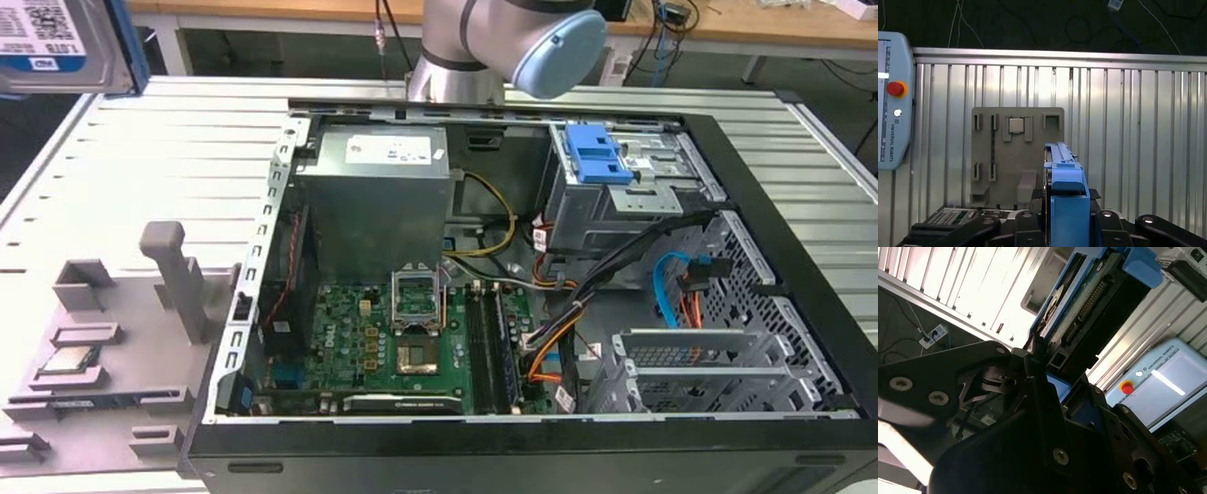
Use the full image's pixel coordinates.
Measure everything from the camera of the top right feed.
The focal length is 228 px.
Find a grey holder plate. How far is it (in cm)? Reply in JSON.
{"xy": [1012, 164], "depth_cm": 51.0}
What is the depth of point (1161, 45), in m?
1.382
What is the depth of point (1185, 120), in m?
0.531
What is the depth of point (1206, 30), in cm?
139.3
